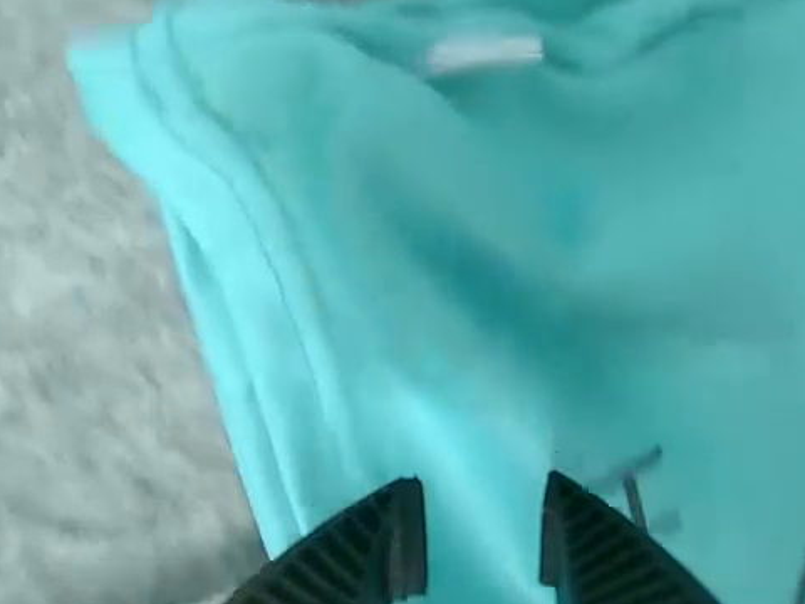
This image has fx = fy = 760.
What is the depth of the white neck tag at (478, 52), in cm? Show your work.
Physical size ≈ 1.9 cm
Endpoints: (426, 59), (542, 44)
Size in the image = √((542 - 426)² + (59 - 44)²) = 117 px
Depth = focal length · physical size / size in the image = 760 · 1.9 / 117 = 12.3 cm
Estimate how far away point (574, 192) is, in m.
0.132
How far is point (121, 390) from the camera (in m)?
0.150
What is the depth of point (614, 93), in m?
0.127
